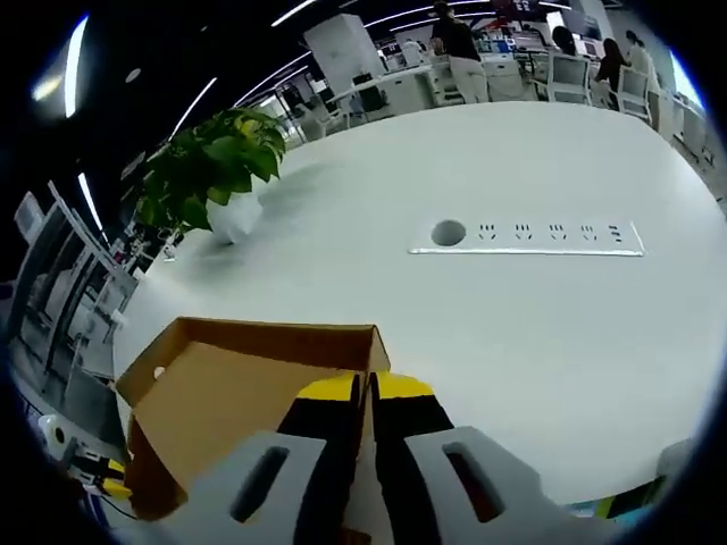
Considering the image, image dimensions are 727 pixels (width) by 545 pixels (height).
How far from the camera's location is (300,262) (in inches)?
13.42

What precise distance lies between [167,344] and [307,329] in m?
0.24

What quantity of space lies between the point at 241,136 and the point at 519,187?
0.48 metres

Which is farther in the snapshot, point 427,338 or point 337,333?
point 427,338

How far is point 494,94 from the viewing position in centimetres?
167.7

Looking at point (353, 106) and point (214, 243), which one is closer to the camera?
point (214, 243)

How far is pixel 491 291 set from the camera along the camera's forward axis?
19.6 centimetres

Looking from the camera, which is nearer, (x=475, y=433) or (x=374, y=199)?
(x=475, y=433)

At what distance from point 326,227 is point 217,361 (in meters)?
0.25

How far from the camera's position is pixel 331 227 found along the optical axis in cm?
36.7

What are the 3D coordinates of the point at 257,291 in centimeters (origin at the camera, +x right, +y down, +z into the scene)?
(-16.5, 3.5, 34.2)

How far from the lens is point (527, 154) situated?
29.7cm

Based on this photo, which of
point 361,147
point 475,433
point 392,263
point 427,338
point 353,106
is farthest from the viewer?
point 353,106

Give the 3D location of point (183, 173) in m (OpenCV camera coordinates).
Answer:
(-0.333, -0.175, 0.321)

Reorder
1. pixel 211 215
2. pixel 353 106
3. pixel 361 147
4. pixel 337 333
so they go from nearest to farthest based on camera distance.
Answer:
1. pixel 337 333
2. pixel 211 215
3. pixel 361 147
4. pixel 353 106

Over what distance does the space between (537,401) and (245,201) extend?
0.58 meters

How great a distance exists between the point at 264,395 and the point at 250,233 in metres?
0.43

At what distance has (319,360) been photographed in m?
0.17

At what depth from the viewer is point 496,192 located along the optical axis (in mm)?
271

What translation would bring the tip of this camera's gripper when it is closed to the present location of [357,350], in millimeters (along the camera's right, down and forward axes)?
(-16, -2, 23)

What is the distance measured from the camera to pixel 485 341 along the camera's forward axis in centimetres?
17.2

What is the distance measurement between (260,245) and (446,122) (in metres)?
0.52

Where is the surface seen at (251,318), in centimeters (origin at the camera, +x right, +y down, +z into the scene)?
(-16.0, 7.1, 30.7)

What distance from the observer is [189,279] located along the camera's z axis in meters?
0.52

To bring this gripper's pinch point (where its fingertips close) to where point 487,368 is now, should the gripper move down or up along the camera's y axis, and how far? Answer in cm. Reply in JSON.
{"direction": "down", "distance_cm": 2.3}

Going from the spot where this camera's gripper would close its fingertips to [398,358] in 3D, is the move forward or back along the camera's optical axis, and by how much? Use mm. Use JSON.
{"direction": "forward", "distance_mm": 68}

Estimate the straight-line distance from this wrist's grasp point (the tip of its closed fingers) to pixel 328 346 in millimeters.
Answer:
47
